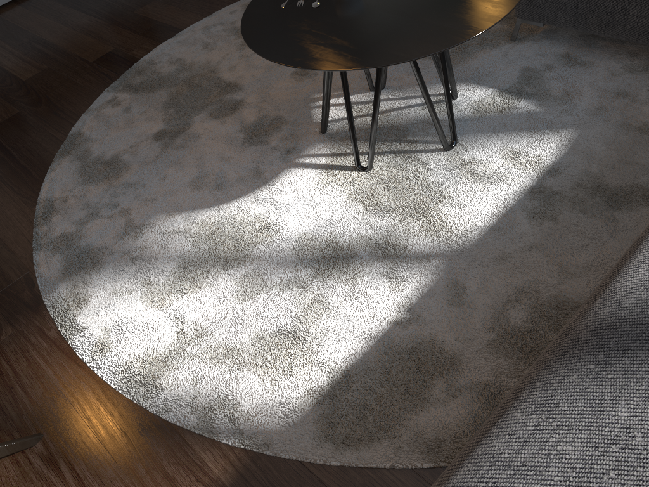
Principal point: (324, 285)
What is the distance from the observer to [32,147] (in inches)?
95.9

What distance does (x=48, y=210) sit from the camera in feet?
6.88

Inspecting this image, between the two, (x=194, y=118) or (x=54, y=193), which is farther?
(x=194, y=118)

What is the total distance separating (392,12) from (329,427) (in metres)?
1.14

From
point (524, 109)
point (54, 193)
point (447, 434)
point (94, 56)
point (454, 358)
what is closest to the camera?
point (447, 434)

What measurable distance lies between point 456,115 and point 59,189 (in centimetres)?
152

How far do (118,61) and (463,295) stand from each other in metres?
2.27

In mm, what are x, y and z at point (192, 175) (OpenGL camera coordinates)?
(-484, 404, -2053)

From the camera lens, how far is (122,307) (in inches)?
66.1

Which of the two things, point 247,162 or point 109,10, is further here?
point 109,10

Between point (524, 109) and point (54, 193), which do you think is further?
point (54, 193)

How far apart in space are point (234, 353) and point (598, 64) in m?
1.65

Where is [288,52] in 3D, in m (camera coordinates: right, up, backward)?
(-0.10, 0.64, -1.54)

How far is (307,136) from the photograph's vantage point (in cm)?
207

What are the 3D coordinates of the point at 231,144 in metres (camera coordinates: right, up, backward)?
(-0.35, 0.53, -2.13)

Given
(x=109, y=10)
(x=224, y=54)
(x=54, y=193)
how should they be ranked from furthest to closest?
(x=109, y=10) → (x=224, y=54) → (x=54, y=193)

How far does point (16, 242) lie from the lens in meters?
2.01

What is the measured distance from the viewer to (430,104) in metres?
1.74

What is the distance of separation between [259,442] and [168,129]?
1.49 metres

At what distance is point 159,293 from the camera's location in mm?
1691

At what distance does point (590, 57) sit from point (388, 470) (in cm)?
170

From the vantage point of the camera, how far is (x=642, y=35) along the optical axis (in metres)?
1.86

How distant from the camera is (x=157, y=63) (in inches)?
107
